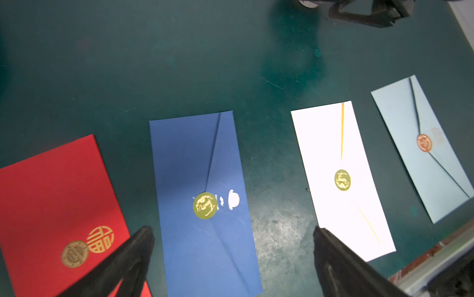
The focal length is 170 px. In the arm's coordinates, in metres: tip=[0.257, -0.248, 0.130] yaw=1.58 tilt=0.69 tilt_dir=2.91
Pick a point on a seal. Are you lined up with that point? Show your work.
Seal: pixel (205, 206)
Where the gripper would land if lowered vertically: (216, 204)
Error right in the image ~ -0.013 m
Error up in the image ~ -0.001 m
Image right, in the arm's axes = (cos(yaw), sin(yaw)) = (cos(1.58), sin(1.58)) = (-0.009, 1.000)
Image up, in the arm's axes = (-sin(yaw), cos(yaw)) = (-1.000, -0.009)
Move = error right * image right + error up * image up = -0.013 * (-0.009, 1.000) + (-0.001) * (-1.000, -0.009) = (0.001, -0.013) m
Goal = tip + move = (0.257, -0.248) + (0.001, -0.013) = (0.258, -0.261) m
Distance to move = sqrt(0.001**2 + (-0.013)**2) = 0.013 m
Lined up (within 0.02 m)? 0.013 < 0.02, so yes
